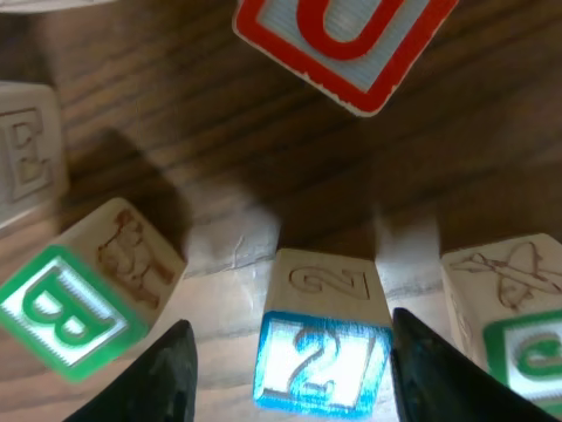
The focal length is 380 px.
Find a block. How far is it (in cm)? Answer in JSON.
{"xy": [326, 332], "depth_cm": 8.4}
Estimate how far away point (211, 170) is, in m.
0.105
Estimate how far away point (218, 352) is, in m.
0.128
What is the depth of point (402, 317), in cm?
8.9
